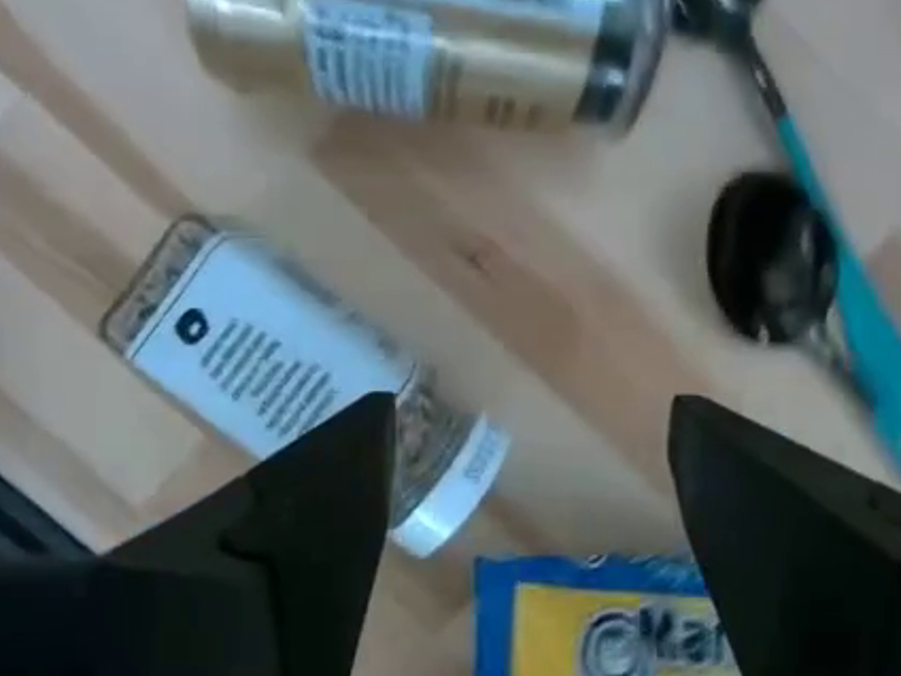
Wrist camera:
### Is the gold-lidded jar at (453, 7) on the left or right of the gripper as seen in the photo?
left

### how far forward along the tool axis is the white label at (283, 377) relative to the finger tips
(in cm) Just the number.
6.4

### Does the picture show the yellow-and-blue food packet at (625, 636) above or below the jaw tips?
Below.

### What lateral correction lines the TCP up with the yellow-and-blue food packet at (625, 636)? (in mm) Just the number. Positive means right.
33

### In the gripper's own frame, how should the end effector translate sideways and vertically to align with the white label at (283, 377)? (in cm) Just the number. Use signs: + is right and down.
(-5.8, 2.5)

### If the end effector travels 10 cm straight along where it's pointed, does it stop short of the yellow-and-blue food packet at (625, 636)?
No.

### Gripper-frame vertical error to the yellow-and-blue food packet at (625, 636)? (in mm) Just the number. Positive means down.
98

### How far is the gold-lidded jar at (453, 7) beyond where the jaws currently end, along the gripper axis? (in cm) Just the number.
7.4

